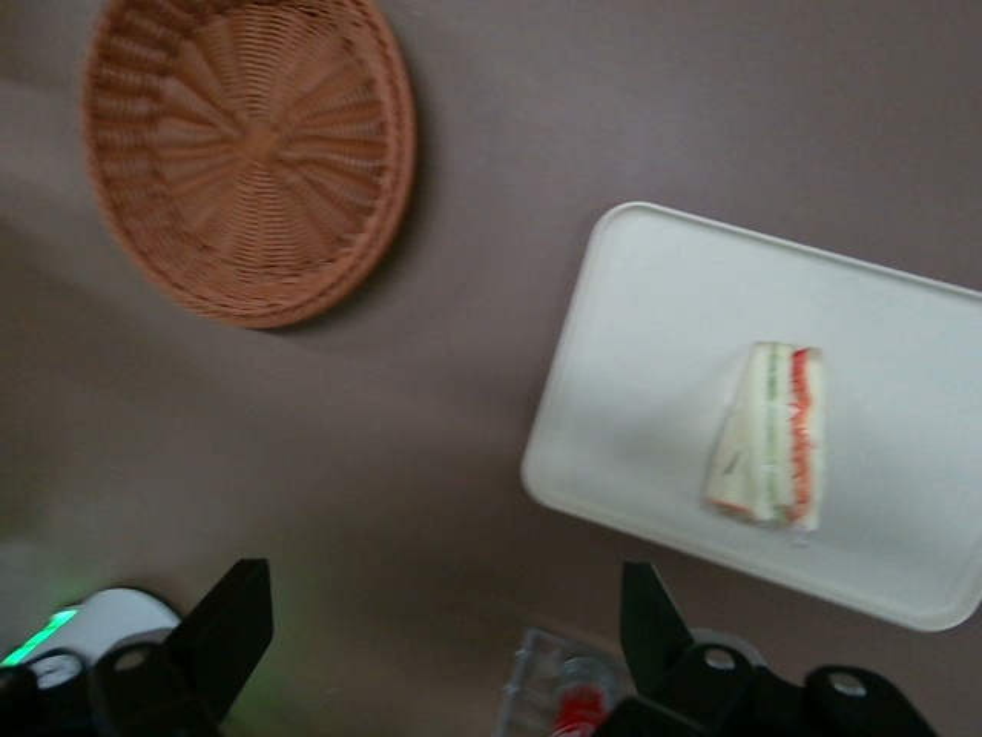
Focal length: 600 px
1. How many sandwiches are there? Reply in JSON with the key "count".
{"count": 1}
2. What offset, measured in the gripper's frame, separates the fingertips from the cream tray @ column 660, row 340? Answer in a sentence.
It's 14.8 cm right, 2.8 cm up and 32.6 cm forward.
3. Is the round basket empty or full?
The round basket is empty.
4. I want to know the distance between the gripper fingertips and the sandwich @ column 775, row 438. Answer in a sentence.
It measures 38.3 cm.
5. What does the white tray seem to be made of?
It seems to be made of plastic.
